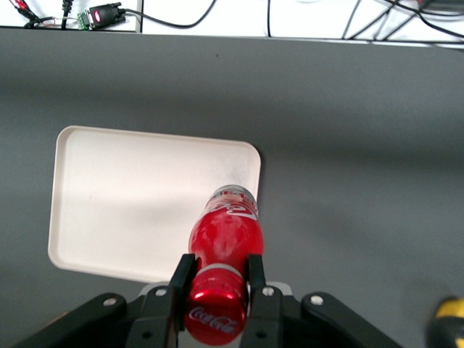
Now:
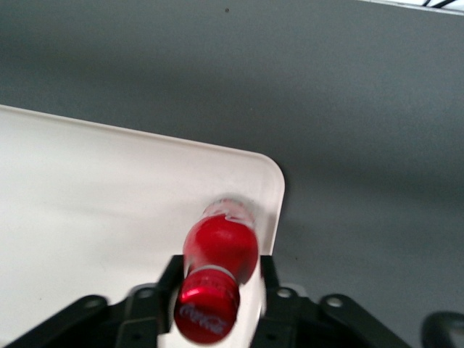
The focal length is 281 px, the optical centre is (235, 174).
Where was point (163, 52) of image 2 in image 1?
[181, 85]
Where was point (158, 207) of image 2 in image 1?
[184, 181]
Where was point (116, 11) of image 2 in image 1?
[150, 63]
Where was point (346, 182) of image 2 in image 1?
[301, 156]
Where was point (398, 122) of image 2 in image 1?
[331, 115]
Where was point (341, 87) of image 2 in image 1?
[293, 96]
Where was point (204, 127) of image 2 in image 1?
[209, 129]
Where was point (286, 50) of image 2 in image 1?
[256, 76]
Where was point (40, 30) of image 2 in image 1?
[107, 78]
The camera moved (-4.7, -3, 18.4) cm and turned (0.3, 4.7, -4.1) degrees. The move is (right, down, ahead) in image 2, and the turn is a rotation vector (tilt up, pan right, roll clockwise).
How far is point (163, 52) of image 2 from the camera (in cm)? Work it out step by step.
Match in image 1: (181, 85)
Lens distortion: small
Without the rotation = (181, 85) rotated by (-0.3, -4.7, 4.1) degrees = (163, 80)
Shift in y = 80 - 52 = 28 px
Pixels from centre = 80 - 174 = -94 px
Depth = (focal length × move down - pixels from centre × move ahead) / shift = (281 × (-3) - (-94) × 18.4) / 28 = (-843 - (-1729.6)) / 28 = 886.6 / 28 = 31.7 cm
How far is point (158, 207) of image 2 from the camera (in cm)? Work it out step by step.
Match in image 1: (184, 181)
Lens distortion: small
Without the rotation = (184, 181) rotated by (-0.3, -4.7, 4.1) degrees = (159, 178)
Shift in y = 178 - 207 = -29 px
Pixels from centre = 178 - 174 = 4 px
Depth = (focal length × move down - pixels from centre × move ahead) / shift = (281 × (-3) - 4 × 18.4) / (-29) = (-843 - 73.6) / (-29) = -916.6 / (-29) = 31.6 cm
